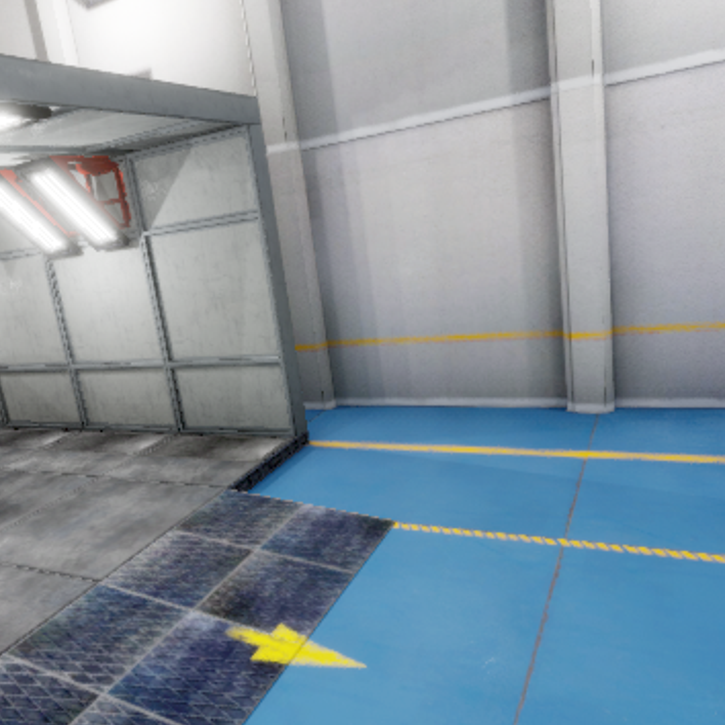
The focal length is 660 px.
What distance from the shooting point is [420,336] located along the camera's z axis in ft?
32.4

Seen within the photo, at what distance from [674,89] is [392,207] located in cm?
360

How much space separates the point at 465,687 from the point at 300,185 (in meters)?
7.49

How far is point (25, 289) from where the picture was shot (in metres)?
10.1

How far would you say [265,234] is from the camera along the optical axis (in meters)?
8.15

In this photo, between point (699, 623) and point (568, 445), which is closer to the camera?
point (699, 623)

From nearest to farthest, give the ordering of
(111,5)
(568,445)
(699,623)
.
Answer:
(699,623)
(568,445)
(111,5)

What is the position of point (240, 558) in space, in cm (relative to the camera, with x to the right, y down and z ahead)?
(-114, 179, 585)

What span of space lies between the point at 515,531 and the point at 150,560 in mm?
3341

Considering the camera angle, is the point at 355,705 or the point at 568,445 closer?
the point at 355,705

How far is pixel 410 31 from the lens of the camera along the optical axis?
8.85 meters

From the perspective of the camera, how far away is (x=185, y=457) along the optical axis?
27.5ft

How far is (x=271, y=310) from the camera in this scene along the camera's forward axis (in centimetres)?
845

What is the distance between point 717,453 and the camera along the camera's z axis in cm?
730

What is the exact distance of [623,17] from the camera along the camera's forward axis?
26.1 ft

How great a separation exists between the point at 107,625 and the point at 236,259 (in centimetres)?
494

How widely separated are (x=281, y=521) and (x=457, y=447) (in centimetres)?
271

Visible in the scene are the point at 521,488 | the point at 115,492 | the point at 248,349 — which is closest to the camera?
the point at 521,488

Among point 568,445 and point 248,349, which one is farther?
point 248,349

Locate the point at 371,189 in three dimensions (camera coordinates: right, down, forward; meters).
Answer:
(0.07, -2.48, 9.58)

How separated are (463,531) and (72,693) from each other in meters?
3.55

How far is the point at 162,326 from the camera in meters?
9.16

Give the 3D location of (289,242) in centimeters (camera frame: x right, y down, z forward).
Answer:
(-117, -182, 1002)
